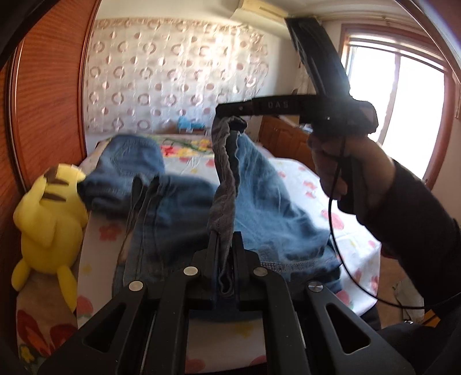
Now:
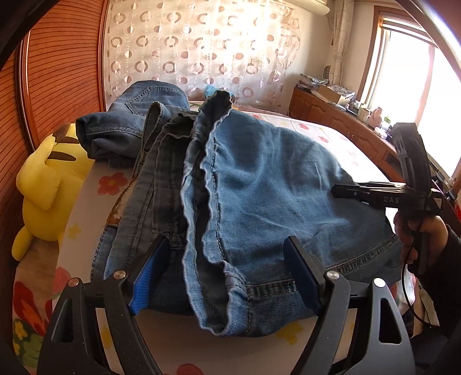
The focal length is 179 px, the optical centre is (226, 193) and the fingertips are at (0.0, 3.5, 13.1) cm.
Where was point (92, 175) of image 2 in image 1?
[92, 224]
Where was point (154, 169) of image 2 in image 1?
[143, 224]
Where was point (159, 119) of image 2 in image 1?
[142, 189]
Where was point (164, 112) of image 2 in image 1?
[145, 182]
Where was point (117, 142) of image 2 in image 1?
[111, 201]
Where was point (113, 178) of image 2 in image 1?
[110, 227]
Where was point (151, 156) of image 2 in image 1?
[141, 216]
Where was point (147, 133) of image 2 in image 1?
[135, 199]
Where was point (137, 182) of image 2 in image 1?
[133, 234]
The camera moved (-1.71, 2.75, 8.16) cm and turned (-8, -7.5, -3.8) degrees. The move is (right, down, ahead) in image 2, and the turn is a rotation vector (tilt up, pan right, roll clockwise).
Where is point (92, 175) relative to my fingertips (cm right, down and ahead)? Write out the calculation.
In image 1: (92, 224)
Lens distortion: too large to triangulate
Depth ≈ 19.2 cm
Right of the camera ≈ -18.2 cm
Down from the camera ≈ -2.5 cm
Offset = (right, down, depth) - fingertips = (-18.2, -2.5, 19.2) - (0.0, 3.5, 13.1) = (-18.2, -6.0, 6.1) cm
Between the fingers? no
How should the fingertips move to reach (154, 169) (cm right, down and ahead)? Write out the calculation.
In image 1: (143, 224)
Lens distortion: too large to triangulate
Depth ≈ 14.2 cm
Right of the camera ≈ -6.1 cm
Down from the camera ≈ -2.1 cm
Offset = (right, down, depth) - fingertips = (-6.1, -2.1, 14.2) - (0.0, 3.5, 13.1) = (-6.1, -5.6, 1.1) cm
Between the fingers? no
